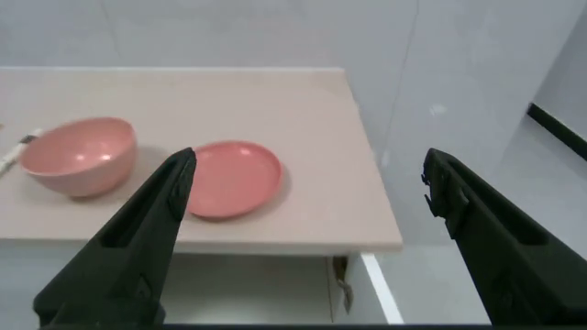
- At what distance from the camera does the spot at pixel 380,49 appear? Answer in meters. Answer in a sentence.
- The range from the camera to the spot at pixel 380,49 is 0.778 meters.
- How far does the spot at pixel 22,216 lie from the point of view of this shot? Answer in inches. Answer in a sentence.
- The camera sees the spot at pixel 22,216 at a depth of 15.5 inches.
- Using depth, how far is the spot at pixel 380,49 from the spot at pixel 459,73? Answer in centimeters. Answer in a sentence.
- The direct distance between the spot at pixel 380,49 and the spot at pixel 459,73 works out to 24.0 centimeters.
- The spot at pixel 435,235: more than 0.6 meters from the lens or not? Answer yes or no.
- yes
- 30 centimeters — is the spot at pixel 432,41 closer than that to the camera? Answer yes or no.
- no
